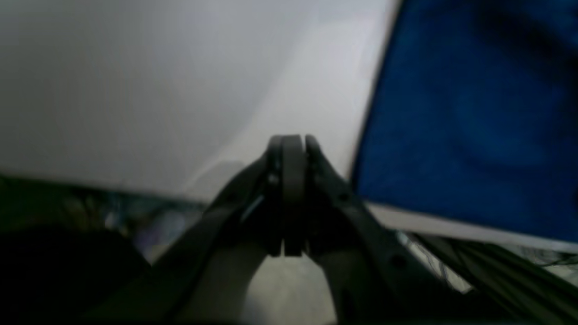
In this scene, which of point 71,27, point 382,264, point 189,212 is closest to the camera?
point 382,264

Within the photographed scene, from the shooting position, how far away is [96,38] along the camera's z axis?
0.545ft

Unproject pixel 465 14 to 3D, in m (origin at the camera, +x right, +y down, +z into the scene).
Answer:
(0.105, -0.088, 0.168)

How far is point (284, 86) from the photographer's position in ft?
0.562

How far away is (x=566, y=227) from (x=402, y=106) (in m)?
0.148

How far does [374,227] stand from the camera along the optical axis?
0.239 ft

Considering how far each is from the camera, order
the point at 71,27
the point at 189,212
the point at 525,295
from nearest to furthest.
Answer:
the point at 71,27
the point at 525,295
the point at 189,212

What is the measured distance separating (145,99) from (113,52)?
0.105 ft

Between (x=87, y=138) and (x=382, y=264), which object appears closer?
(x=382, y=264)

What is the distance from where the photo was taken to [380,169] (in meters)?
0.178

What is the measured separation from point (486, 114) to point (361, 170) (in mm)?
88

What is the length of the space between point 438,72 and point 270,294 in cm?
97.7

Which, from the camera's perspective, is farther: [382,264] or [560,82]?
[560,82]

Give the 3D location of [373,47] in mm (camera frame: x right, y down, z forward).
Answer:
(50, -68, 169)

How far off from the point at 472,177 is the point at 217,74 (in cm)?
17.4

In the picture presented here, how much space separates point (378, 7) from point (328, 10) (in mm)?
29

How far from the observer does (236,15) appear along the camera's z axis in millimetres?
165

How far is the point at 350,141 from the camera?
177 millimetres

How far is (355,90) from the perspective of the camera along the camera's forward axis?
0.567 feet

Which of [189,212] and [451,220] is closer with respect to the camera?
[451,220]

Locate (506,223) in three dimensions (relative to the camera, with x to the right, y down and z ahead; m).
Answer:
(0.147, 0.041, 0.188)

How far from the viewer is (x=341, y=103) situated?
174 millimetres

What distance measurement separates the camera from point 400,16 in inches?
6.58
